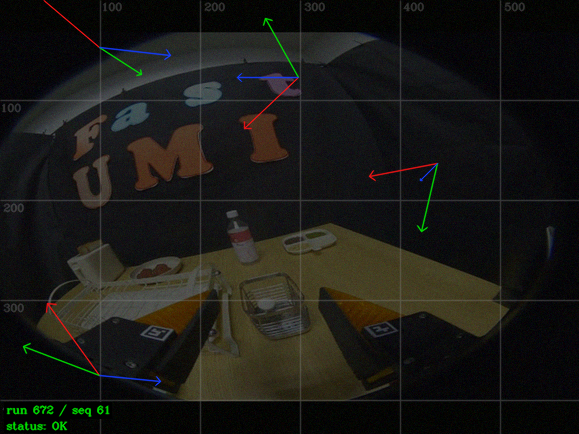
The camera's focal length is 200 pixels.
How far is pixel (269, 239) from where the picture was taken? Maybe 29.4 inches.
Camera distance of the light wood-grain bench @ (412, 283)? It's about 11.6 inches away.
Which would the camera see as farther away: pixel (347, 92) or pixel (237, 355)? I'd go with pixel (347, 92).
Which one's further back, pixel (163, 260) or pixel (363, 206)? Pixel (363, 206) lies farther out.
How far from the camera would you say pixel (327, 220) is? Somewhere near 31.5 inches.
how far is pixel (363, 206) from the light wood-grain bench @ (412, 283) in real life Somewhere around 22.7 inches.
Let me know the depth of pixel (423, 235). 29.4 inches from the camera.
